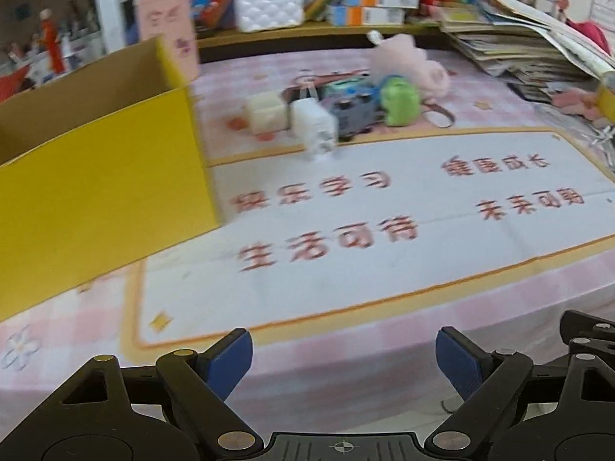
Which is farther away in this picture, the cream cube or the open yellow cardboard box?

The farther one is the cream cube.

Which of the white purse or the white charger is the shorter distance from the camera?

Should be the white charger.

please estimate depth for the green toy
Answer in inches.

The camera is 14.6 inches from the green toy.

